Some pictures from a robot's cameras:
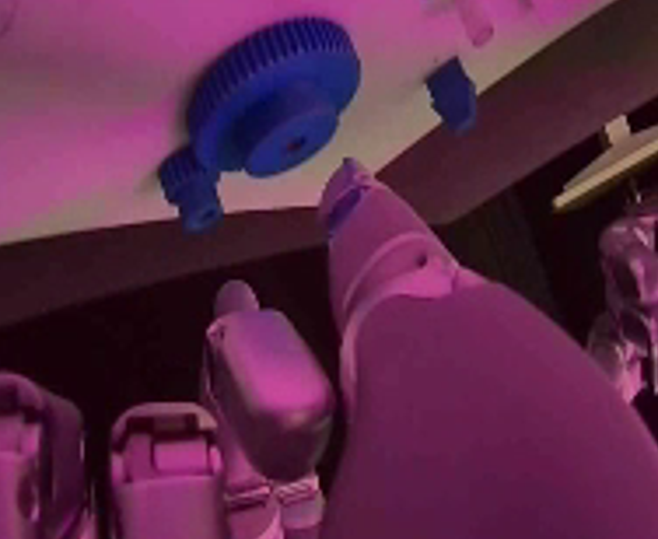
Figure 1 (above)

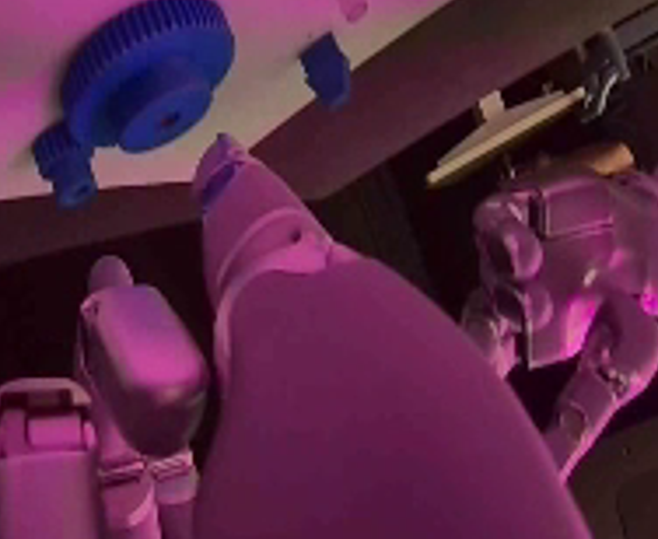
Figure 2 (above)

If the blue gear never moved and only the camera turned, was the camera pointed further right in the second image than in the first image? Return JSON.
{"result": "yes"}

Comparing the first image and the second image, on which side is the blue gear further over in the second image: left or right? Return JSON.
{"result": "left"}

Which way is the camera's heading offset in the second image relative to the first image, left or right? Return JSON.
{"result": "right"}

